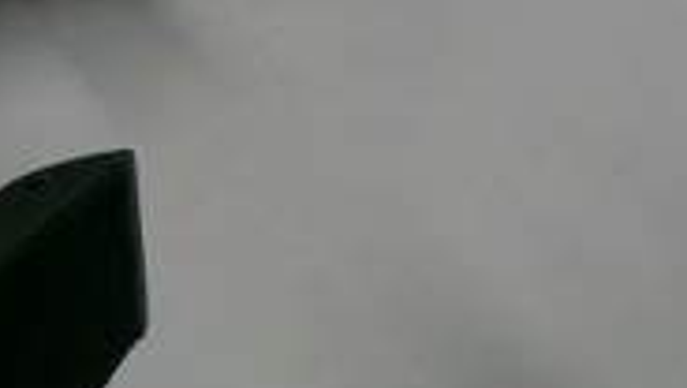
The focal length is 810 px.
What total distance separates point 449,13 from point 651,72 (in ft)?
0.258

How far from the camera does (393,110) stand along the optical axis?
0.254 metres

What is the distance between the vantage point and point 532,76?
0.783 ft

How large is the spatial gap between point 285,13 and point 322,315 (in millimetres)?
141

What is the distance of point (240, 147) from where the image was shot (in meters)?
0.274

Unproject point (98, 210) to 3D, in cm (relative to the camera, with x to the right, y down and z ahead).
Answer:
(-2.5, 0.1, 8.8)

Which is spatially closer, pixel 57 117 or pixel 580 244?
pixel 580 244

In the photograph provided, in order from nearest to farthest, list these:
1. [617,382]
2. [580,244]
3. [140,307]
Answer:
[140,307] < [617,382] < [580,244]

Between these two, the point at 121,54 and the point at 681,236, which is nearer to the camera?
the point at 681,236

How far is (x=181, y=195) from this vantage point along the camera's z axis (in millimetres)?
270

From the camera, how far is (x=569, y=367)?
0.588 ft

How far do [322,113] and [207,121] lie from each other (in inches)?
1.82

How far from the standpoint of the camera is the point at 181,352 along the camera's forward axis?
0.754ft

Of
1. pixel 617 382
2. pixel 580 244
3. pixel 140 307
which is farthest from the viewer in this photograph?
pixel 580 244

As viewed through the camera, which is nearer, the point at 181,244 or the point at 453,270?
the point at 453,270

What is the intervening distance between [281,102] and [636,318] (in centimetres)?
14.5

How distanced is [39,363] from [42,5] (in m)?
0.357

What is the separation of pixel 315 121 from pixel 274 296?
0.212 feet

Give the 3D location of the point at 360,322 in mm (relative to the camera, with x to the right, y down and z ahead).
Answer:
(5, 32, 210)

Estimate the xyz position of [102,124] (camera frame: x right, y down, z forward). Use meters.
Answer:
(-0.088, -0.027, 0.315)

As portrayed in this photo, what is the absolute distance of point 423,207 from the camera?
0.225 metres

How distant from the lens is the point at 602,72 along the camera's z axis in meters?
0.227

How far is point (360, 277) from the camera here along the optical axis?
0.219 metres
